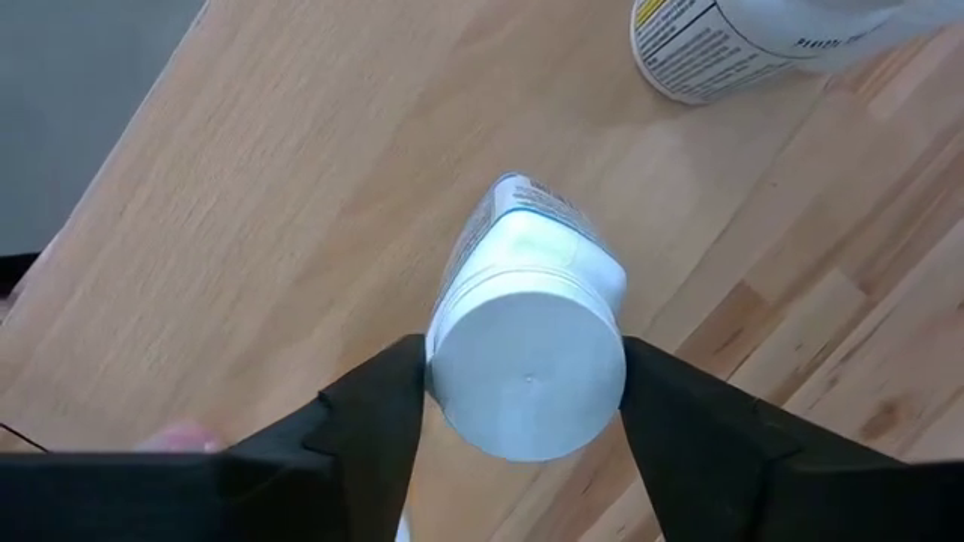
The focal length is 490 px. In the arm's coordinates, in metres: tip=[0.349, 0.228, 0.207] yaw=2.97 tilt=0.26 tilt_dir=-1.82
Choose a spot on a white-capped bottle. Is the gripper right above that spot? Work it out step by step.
White-capped bottle: pixel (523, 341)
Going straight down, the gripper lands at: (530, 360)
Offset right in the image ≈ -0.004 m
Offset up in the image ≈ 0.009 m
Image right, in the arm's axes = (cos(yaw), sin(yaw)) = (cos(2.97), sin(2.97)) = (-0.985, 0.171)
Image up, in the arm's axes = (-sin(yaw), cos(yaw)) = (-0.171, -0.985)
Move = offset right × image right + offset up × image up = -0.004 × (-0.985, 0.171) + 0.009 × (-0.171, -0.985) = (0.002, -0.010) m
Target = tip + move = (0.349, 0.228) + (0.002, -0.010) = (0.351, 0.218) m
Distance to move = √(0.002² + (-0.010)²) = 0.010 m
Lined up (within 0.02 m)? 0.010 < 0.02, so yes
